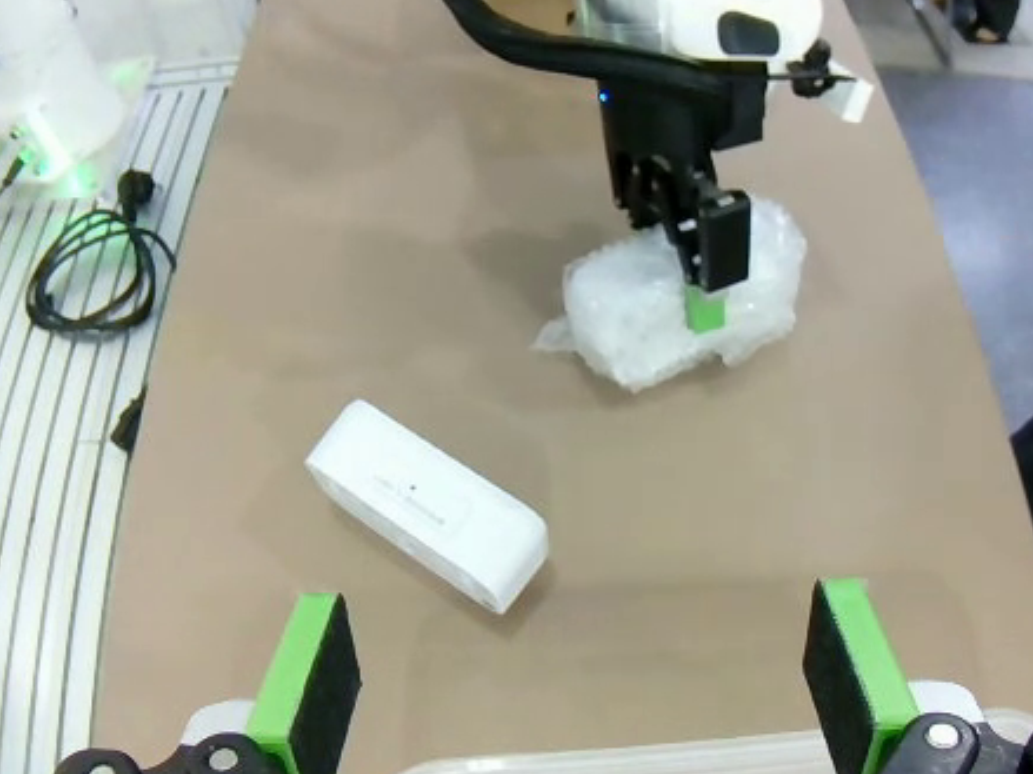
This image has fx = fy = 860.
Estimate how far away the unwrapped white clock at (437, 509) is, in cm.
47.1
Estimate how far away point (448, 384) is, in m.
0.560
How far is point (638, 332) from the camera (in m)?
0.504
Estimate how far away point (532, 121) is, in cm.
69.5
